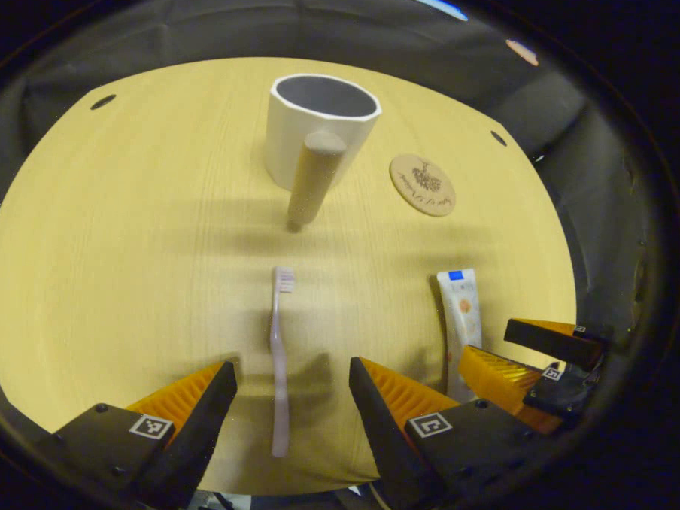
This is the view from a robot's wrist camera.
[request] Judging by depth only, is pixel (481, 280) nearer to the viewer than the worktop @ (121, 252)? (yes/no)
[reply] No
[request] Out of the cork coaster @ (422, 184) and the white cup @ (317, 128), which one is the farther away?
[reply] The cork coaster
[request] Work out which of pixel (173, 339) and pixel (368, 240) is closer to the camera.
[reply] Pixel (173, 339)
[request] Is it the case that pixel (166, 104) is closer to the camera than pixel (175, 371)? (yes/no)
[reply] No
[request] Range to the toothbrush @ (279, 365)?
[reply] 148 mm
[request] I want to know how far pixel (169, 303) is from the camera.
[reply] 141 mm
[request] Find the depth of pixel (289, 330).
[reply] 163 mm
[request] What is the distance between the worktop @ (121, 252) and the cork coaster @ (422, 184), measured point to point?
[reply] 314 mm
